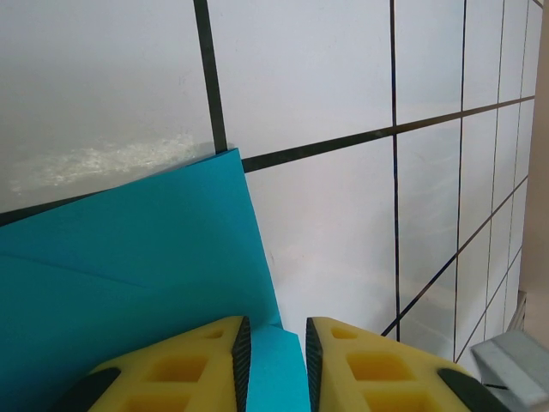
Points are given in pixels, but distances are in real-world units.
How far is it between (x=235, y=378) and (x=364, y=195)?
0.093 m

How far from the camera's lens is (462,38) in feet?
0.691

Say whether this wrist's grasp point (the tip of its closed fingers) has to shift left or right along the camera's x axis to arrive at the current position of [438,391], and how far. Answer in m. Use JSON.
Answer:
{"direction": "right", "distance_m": 0.027}

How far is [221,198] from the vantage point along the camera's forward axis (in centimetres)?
8.7

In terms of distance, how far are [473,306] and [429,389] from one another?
0.973 ft

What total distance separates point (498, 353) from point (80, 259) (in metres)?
0.159

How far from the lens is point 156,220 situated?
0.076m

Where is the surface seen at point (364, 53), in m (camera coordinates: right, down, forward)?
(0.036, -0.061, 0.133)

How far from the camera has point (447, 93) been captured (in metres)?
0.201

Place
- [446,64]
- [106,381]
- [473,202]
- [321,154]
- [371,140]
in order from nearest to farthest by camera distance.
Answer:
[106,381], [321,154], [371,140], [446,64], [473,202]

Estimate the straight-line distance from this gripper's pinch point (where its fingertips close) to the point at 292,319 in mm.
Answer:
24

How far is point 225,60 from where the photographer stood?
0.086m

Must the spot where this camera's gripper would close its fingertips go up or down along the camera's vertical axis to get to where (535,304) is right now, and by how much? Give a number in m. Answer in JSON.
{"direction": "down", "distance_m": 0.121}

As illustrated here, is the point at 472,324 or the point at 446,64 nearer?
the point at 446,64

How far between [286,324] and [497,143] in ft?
0.968

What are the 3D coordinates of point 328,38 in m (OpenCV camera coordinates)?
(0.019, -0.058, 0.115)

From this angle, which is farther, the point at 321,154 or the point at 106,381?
the point at 321,154

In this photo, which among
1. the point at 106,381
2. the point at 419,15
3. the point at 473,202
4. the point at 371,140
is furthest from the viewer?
the point at 473,202

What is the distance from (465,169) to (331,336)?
0.706ft

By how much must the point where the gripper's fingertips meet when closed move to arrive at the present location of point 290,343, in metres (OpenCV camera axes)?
(0.004, 0.009, 0.015)

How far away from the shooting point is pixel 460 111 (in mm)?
221

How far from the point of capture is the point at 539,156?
469mm

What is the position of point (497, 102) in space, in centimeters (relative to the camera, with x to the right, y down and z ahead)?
(19.3, -9.1, 28.9)

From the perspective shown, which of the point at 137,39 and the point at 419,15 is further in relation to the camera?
the point at 419,15

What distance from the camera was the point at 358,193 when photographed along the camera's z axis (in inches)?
5.49

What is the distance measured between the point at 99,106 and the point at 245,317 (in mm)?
62

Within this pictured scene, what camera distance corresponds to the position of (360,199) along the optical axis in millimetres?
142
